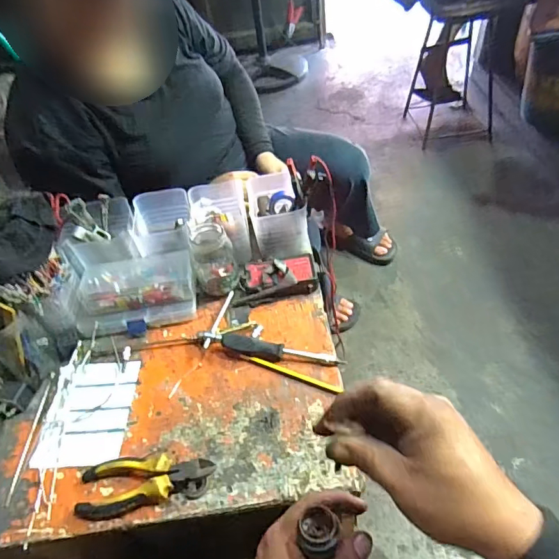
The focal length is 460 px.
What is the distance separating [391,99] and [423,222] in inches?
29.95

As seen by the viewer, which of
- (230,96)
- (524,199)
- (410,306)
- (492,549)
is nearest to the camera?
(492,549)

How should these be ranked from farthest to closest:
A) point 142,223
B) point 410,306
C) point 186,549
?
point 410,306
point 186,549
point 142,223

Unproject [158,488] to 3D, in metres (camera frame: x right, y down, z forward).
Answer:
(-0.130, 0.224, 0.496)

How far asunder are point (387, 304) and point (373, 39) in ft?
5.876

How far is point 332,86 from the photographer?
2.159 m

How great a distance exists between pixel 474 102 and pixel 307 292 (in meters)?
1.638

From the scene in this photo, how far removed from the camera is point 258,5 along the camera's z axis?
83.66 inches

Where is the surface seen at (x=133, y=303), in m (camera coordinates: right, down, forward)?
(-0.212, 0.035, 0.673)

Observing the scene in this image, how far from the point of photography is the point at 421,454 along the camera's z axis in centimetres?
30.8

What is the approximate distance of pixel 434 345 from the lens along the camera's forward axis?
1126 millimetres

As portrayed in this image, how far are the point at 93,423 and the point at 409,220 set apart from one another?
1.229 m

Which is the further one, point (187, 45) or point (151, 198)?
point (187, 45)

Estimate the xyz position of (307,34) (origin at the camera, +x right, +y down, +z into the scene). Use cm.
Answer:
(14.3, -125.7, 237.3)

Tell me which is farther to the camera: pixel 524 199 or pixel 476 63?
pixel 476 63

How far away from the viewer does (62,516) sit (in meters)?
0.512

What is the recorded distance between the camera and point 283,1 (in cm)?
221.8

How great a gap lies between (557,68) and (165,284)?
1.499 metres

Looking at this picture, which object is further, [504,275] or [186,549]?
[504,275]

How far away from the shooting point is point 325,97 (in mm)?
2060

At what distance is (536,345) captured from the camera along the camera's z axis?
1141mm

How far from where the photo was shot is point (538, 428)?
1.003 m

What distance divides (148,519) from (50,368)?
0.854 feet
